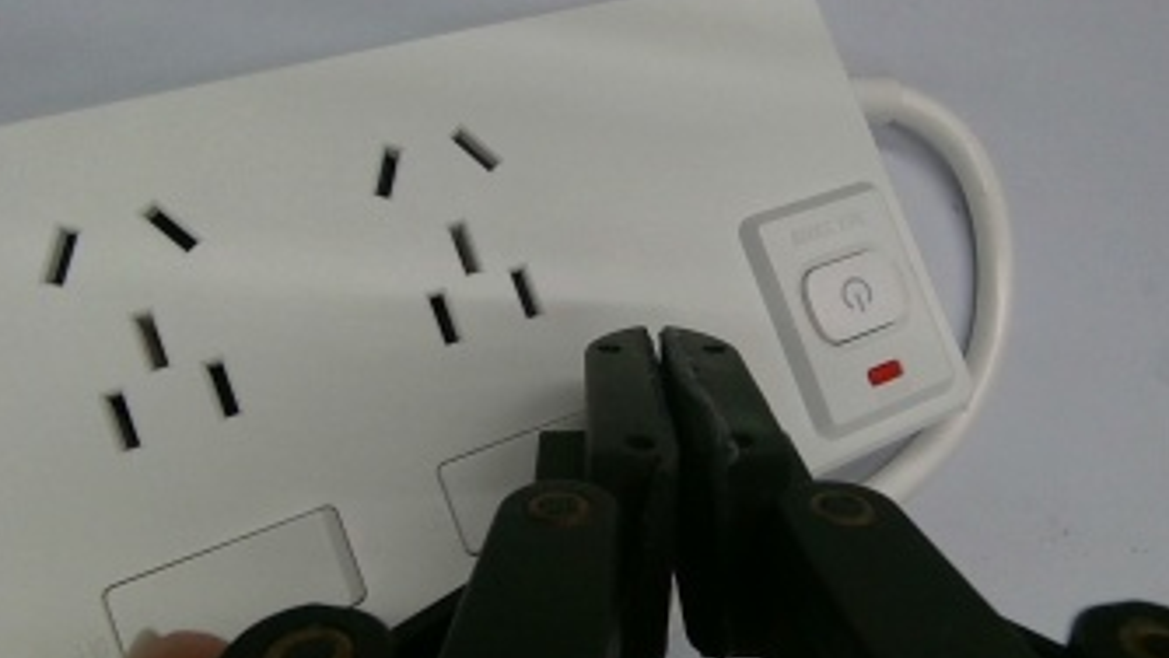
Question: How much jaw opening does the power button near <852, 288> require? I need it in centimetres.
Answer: 1.2 cm

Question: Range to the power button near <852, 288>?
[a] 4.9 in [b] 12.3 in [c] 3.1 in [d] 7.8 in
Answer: a

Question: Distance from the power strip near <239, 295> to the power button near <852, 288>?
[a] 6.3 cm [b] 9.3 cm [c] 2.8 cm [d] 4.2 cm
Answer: b

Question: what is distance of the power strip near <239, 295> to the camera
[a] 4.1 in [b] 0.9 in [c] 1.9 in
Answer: a

